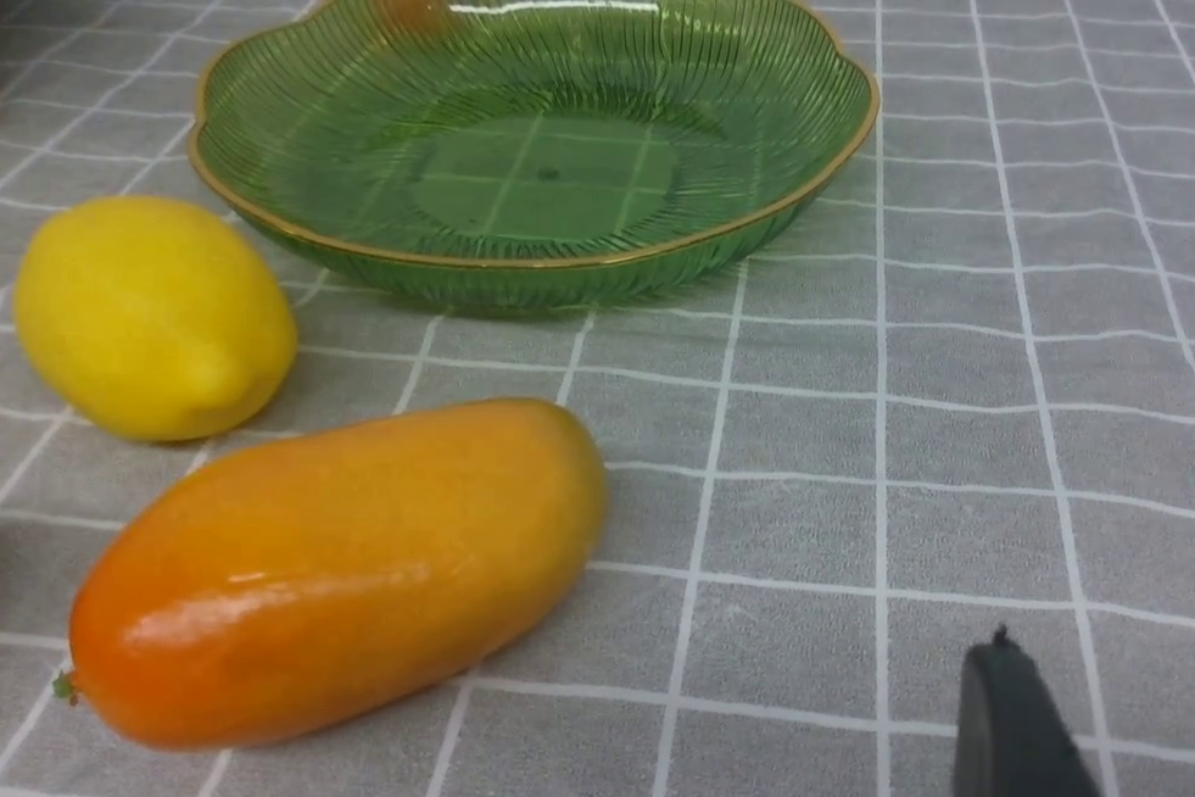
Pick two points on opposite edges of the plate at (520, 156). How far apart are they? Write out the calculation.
True span ≈ 21.6 cm
Opposite edges: (190, 157), (848, 157)
Span in pixels = 848 - 190 = 658 px
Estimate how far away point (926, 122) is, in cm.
47.1
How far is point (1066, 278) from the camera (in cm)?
38.6
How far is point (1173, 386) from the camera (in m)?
0.344
